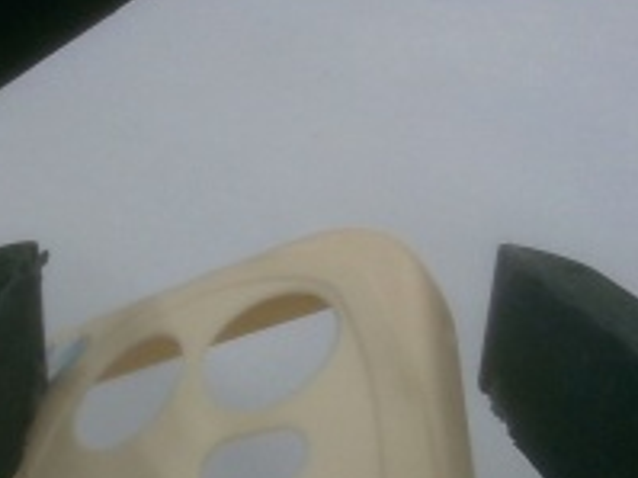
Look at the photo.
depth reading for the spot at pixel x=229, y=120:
34.2 cm
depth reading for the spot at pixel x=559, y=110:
29.4 cm
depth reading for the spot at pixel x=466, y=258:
24.7 cm
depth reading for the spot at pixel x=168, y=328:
25.0 cm
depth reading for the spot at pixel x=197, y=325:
24.8 cm
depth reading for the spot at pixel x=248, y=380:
23.0 cm
